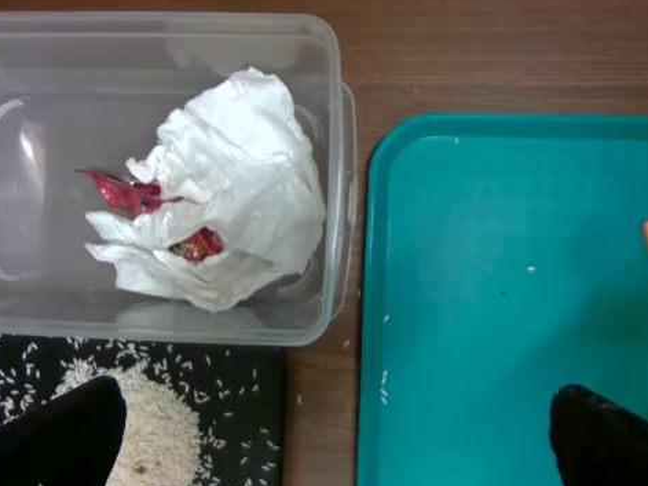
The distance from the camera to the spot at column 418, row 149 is 34 cm.
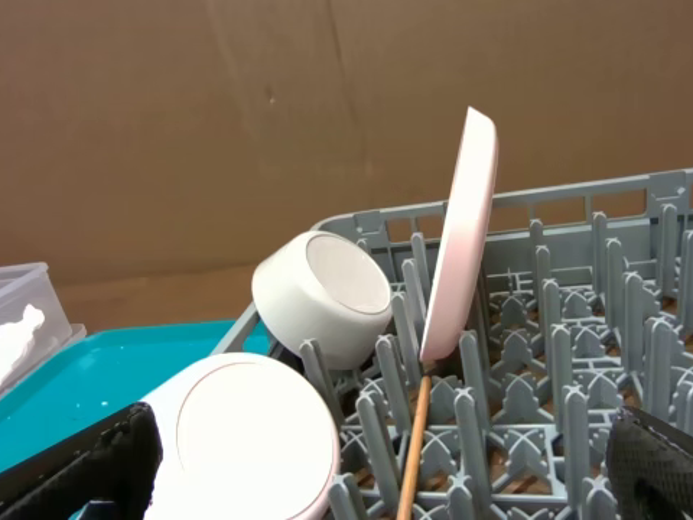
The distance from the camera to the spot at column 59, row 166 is 75 cm.
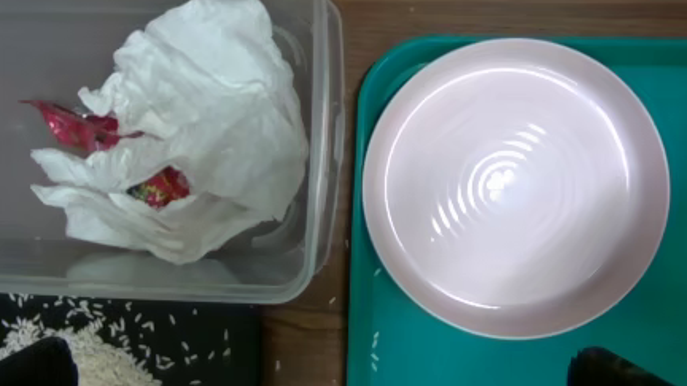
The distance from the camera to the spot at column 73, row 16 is 35 cm.
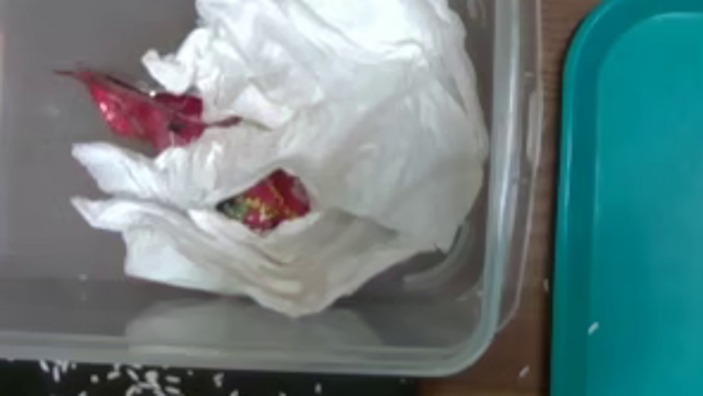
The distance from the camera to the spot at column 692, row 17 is 32 cm.
